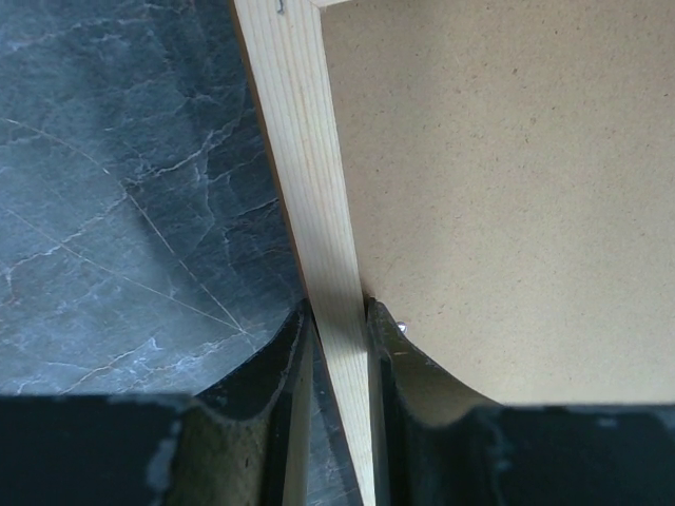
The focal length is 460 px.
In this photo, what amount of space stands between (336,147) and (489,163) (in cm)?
4.8

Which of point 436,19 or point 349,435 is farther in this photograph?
point 349,435

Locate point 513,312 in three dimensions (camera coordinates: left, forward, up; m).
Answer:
(-0.069, 0.178, -0.023)

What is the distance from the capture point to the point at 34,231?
0.115 m

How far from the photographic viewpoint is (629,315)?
0.206m

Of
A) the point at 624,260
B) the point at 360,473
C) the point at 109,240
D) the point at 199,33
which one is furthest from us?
the point at 360,473

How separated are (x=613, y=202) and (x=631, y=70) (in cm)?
4.7

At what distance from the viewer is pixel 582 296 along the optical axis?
0.608 feet

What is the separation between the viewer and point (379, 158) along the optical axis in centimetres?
12.4

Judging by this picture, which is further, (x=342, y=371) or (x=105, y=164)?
(x=342, y=371)

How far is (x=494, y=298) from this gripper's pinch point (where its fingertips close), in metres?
0.061

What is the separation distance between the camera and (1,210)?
0.110 metres

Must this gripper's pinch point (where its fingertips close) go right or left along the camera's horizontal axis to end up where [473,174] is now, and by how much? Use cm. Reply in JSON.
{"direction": "right", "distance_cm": 3.9}

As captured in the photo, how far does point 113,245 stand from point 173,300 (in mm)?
25

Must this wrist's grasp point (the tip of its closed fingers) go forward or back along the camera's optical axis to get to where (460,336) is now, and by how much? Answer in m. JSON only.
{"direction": "forward", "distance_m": 0.027}

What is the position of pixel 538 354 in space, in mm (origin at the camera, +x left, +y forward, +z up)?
(-90, 202, -46)

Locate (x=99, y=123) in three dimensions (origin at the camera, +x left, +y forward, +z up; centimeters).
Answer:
(5.4, 10.5, 2.9)

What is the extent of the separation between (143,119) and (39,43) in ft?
0.077

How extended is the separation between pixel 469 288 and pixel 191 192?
9.9 centimetres

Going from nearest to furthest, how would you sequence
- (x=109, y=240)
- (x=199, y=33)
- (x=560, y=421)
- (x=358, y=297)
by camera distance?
(x=560, y=421)
(x=199, y=33)
(x=109, y=240)
(x=358, y=297)

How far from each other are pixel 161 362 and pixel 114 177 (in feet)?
0.221

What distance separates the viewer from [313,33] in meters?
0.100

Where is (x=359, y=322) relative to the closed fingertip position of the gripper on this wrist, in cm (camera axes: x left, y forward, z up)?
(-0.6, 0.2, -0.4)

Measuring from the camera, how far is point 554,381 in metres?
0.221

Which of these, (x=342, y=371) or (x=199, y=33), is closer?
(x=199, y=33)

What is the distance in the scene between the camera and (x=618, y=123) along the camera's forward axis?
13.8cm

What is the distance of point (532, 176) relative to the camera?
14.0cm
